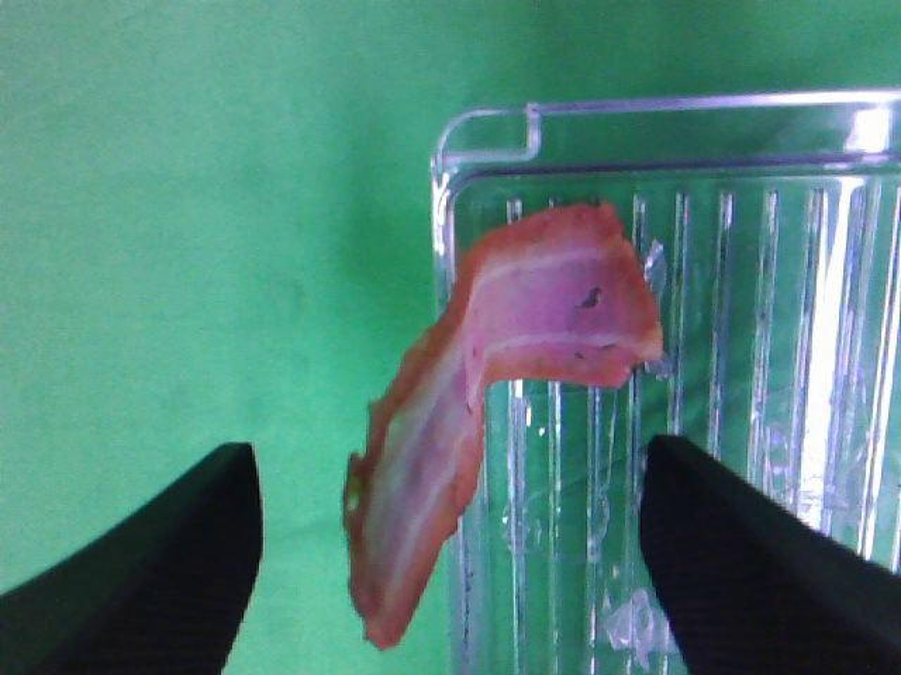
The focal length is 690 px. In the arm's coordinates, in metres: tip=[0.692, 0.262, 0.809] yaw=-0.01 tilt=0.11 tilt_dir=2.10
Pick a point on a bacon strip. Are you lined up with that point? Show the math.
Bacon strip: pixel (486, 366)
Going straight down, the gripper lands at: (449, 464)
Gap right in the image: about 0.007 m
Gap up in the image: about -0.002 m
Image right, in the arm's axes = (cos(yaw), sin(yaw)) = (cos(-0.01), sin(-0.01)) = (1.000, -0.010)
Image up, in the arm's axes = (-sin(yaw), cos(yaw)) = (0.010, 1.000)
Move = gap right * image right + gap up * image up = 0.007 * (1.000, -0.010) + (-0.002) * (0.010, 1.000) = (0.007, -0.002) m
Goal = tip + move = (0.692, 0.262) + (0.007, -0.002) = (0.699, 0.260) m
Distance to move = sqrt(0.007^2 + (-0.002)^2) = 0.007 m
Lined up (within 0.02 m)? 0.007 < 0.02, so yes
